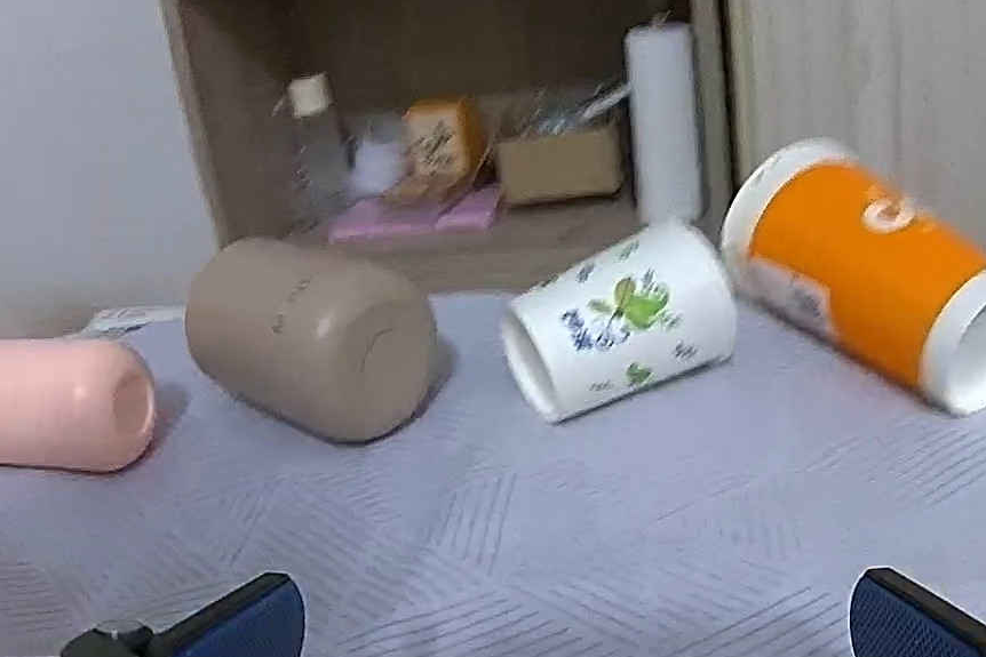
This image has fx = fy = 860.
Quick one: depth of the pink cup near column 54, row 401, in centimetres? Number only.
33.0
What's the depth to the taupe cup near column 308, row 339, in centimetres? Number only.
31.5
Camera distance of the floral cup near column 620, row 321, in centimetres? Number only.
32.7
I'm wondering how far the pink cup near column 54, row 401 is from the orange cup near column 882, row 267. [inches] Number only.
14.1
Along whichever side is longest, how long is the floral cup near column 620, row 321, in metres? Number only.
0.102
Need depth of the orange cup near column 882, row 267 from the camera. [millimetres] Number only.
327
